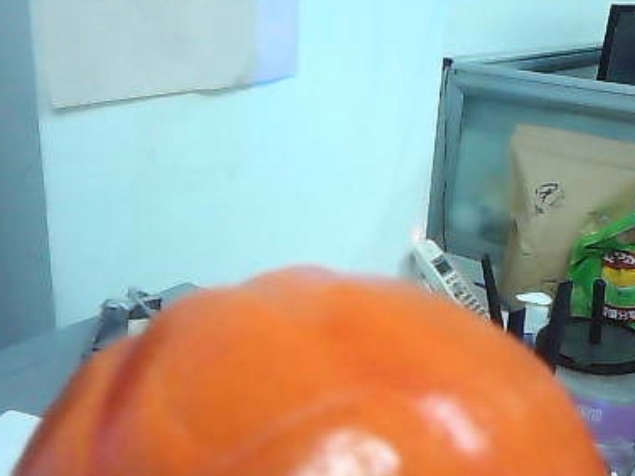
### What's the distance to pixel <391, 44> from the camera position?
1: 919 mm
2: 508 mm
1

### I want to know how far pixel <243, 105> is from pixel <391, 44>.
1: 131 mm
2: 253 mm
2

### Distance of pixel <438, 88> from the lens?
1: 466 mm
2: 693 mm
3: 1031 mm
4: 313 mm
3

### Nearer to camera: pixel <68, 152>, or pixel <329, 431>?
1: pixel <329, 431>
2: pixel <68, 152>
1

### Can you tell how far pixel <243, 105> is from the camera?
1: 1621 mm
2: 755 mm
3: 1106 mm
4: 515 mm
2

